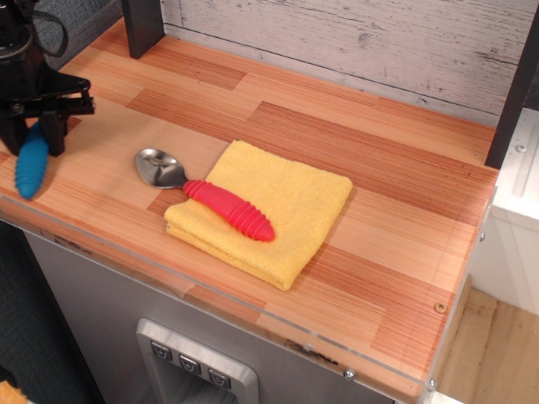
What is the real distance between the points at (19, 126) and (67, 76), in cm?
6.4
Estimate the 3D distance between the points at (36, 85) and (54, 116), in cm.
2.7
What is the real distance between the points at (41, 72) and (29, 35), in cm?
4.7
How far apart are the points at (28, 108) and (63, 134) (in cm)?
3.2
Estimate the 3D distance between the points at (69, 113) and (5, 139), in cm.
5.4
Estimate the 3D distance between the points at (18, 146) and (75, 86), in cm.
7.4
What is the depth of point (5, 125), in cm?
46.4
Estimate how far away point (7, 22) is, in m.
0.40
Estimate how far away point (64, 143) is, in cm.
48.9
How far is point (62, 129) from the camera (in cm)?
47.5
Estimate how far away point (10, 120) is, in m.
0.47
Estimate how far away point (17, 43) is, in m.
0.41
